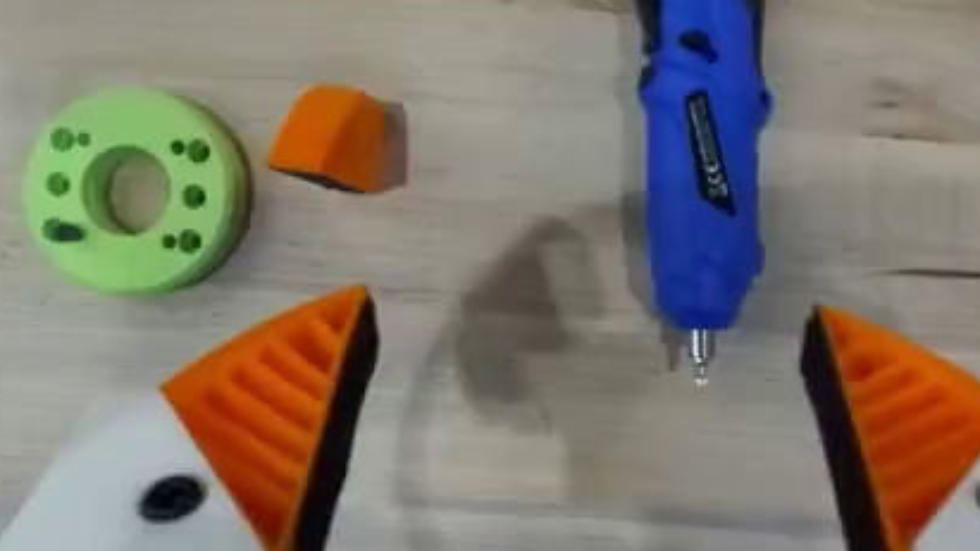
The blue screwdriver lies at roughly 34.7 cm from the camera.
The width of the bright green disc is 9.1 cm.
